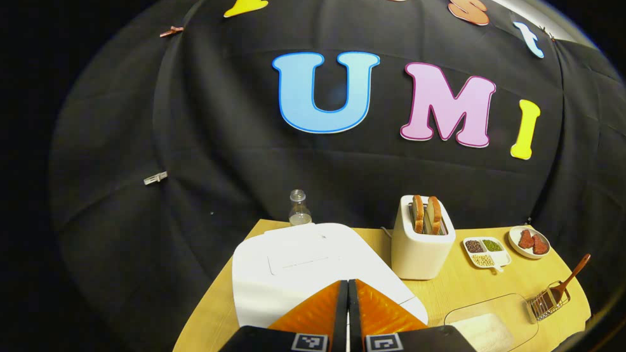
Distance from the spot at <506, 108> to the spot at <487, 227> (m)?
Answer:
0.590 m
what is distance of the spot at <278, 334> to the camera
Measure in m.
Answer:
0.063 m
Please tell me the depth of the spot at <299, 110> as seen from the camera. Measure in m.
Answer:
0.598 m
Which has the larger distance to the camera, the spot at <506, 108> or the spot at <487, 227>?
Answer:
The spot at <487, 227>
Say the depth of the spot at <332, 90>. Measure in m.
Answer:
0.567 m
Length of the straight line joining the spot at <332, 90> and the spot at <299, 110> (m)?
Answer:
0.120 m
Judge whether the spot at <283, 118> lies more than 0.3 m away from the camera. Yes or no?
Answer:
Yes
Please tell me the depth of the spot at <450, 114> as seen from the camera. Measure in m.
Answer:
0.516 m
